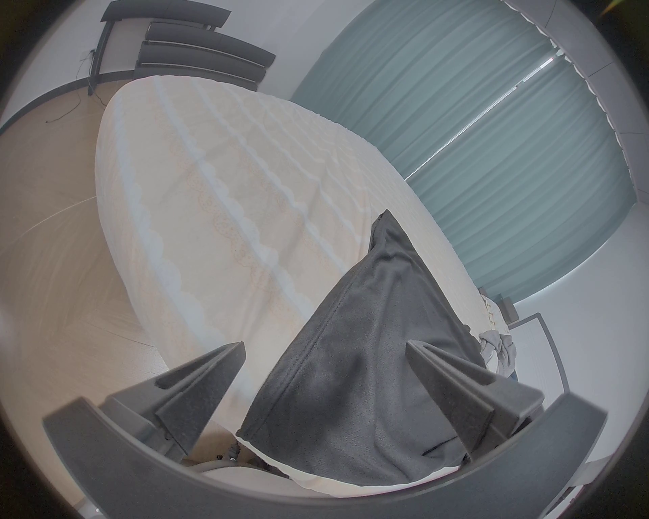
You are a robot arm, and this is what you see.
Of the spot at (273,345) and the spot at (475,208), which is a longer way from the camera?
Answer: spot at (475,208)
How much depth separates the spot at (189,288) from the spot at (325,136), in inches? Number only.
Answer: 13.8
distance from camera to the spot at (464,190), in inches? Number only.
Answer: 47.1
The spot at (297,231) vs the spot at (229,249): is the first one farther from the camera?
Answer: yes
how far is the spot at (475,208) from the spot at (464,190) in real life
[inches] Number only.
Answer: 7.3
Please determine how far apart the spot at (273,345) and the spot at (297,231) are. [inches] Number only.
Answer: 4.7
